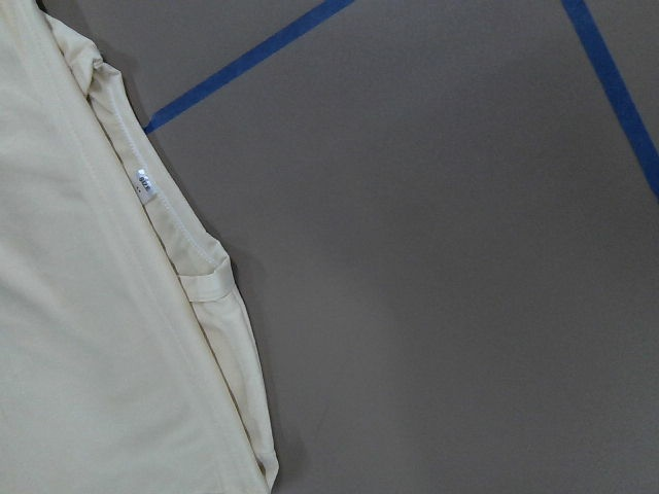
Judging by eye, the surface at (547,336) is 27 cm from the camera.
The surface at (394,73) sits 28 cm from the camera.
From the lens, the surface at (47,256) is about 36 cm away.
From the lens, the surface at (312,465) is about 32 cm away.
